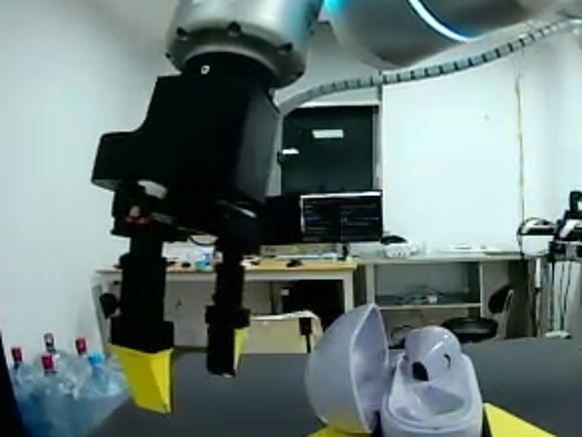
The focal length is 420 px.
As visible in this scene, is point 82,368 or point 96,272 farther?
point 96,272

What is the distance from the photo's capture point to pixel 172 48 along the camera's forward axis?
24.0cm

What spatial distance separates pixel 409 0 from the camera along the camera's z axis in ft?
0.778

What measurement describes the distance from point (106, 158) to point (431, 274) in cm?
268.5

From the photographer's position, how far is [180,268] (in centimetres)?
253.3

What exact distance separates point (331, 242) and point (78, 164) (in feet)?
5.745

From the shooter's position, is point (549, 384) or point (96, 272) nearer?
point (549, 384)

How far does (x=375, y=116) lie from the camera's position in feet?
9.947

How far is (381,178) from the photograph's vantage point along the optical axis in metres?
2.923

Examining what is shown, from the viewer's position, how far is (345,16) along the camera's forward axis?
0.274m

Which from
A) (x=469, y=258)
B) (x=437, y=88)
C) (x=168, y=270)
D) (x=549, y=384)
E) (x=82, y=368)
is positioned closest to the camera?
(x=549, y=384)

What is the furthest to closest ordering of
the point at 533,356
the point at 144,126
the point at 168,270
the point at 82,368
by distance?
the point at 168,270 > the point at 82,368 > the point at 533,356 > the point at 144,126

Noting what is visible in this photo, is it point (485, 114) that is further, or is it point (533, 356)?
point (485, 114)

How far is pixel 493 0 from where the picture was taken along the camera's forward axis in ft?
0.682

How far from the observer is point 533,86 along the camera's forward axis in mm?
2683

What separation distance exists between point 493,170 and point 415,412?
3018 mm

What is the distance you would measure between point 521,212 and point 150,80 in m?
3.079

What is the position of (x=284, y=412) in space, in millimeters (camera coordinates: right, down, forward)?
(-19, 219, 452)

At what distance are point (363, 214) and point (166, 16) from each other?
2.082 m

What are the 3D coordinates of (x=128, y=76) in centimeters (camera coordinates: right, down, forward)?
(-129.5, -104.2, 290.2)

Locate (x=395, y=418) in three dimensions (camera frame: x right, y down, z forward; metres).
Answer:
(0.022, 0.047, 0.089)

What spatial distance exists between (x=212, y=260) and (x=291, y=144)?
3.730ft

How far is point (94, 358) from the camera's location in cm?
154.8
